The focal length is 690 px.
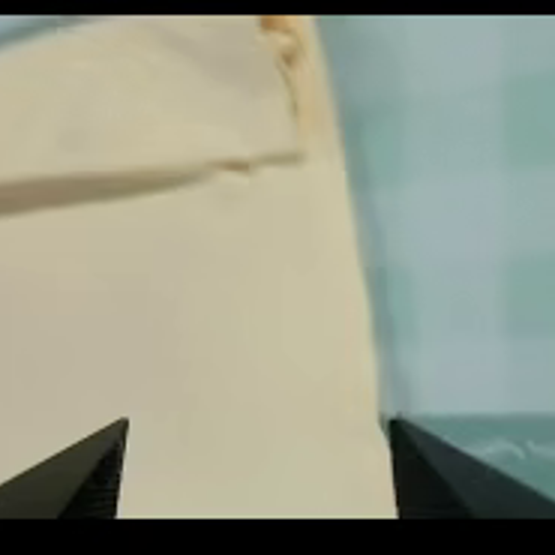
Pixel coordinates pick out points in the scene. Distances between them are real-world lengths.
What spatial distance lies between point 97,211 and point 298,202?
0.366 feet

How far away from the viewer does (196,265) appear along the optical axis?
35.6cm

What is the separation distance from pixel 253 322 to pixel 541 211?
0.146 meters

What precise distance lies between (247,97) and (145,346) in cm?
14.3

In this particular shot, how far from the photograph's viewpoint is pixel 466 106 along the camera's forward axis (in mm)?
297

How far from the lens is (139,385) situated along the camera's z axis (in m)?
0.379

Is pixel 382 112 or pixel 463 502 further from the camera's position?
pixel 382 112

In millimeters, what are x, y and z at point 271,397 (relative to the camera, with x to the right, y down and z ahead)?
(-3, 64, 362)

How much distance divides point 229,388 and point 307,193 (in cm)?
11.3

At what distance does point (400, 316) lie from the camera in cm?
33.0

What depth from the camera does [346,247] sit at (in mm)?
331

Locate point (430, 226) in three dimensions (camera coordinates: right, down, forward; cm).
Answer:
(6.9, -2.3, 31.5)

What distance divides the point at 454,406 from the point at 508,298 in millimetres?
60

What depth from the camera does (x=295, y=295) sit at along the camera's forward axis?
1.129 ft

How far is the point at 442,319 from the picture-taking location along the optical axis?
0.324 meters

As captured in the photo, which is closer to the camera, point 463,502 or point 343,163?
point 463,502

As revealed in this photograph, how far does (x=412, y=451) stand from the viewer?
0.569ft

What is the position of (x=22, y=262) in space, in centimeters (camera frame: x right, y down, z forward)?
(-14.2, -0.8, 38.0)

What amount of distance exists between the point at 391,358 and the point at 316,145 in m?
0.109

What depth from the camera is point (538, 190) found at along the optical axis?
296 mm
